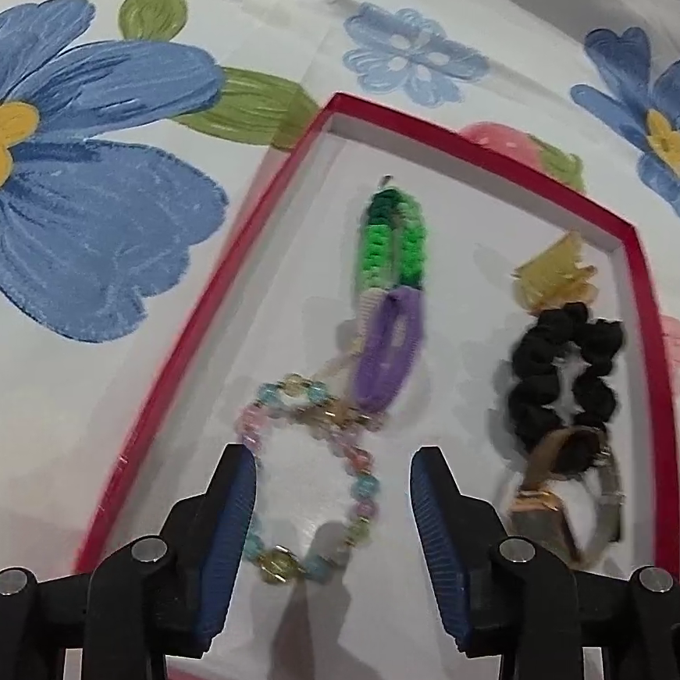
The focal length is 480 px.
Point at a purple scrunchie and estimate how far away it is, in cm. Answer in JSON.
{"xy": [391, 350], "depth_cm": 17.9}
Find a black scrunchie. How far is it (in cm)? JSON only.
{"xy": [564, 329], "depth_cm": 20.8}
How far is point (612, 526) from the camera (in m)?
0.17
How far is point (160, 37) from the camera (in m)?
0.25
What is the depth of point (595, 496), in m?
0.18
